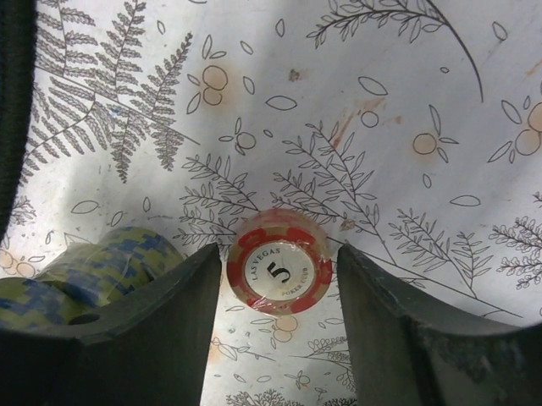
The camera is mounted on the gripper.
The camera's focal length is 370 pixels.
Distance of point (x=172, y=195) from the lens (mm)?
Roughly 146 millimetres from the viewpoint.
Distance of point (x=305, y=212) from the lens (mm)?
Roughly 146 millimetres from the viewpoint.
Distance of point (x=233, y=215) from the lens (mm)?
Roughly 148 millimetres from the viewpoint.
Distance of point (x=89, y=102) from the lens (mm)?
Roughly 134 millimetres from the viewpoint.
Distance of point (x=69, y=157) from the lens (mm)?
Roughly 142 millimetres from the viewpoint.
